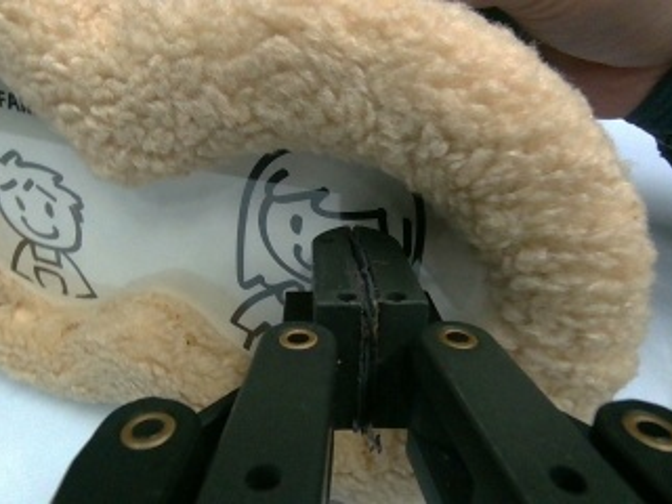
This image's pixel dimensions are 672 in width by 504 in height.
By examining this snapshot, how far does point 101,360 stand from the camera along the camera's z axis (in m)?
0.12

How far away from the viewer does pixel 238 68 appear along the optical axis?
0.08m

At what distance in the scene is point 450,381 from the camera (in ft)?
0.21

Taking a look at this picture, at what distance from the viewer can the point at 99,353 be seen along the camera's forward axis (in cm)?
12.4

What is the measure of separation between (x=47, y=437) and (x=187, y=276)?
74mm

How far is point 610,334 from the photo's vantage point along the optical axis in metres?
0.09

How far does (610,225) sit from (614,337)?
0.070ft

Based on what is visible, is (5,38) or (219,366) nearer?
(5,38)

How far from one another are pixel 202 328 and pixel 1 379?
8.4 cm

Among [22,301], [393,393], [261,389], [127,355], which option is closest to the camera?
[261,389]

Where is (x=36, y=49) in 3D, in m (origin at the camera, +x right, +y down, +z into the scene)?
(-0.068, -0.046, 0.099)

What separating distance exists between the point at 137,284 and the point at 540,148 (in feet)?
0.36

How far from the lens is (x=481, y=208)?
3.43 inches

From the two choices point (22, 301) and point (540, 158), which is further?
point (22, 301)

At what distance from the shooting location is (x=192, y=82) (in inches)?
3.15

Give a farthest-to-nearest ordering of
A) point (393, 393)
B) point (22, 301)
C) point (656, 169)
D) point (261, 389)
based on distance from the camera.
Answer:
point (656, 169) → point (22, 301) → point (393, 393) → point (261, 389)

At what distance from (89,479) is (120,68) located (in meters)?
0.08

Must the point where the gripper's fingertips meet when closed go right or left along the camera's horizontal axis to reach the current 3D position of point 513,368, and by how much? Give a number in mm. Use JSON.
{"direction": "right", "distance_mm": 23}

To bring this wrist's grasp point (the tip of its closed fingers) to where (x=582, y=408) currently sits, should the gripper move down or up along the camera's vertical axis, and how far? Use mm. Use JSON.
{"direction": "down", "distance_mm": 24}

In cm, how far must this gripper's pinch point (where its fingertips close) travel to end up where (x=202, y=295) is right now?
4.3

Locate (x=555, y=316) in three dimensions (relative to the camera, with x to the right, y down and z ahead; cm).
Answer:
(4.2, 1.2, 8.9)

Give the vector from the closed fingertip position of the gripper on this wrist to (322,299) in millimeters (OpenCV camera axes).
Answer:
(-5, 1, -33)

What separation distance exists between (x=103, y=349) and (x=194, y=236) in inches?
1.63

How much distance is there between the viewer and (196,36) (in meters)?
0.08

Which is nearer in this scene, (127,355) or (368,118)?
(368,118)

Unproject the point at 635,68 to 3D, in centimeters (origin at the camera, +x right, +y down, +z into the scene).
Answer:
(8.9, -5.5, 14.0)

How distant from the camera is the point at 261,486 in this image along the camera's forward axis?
0.05 meters
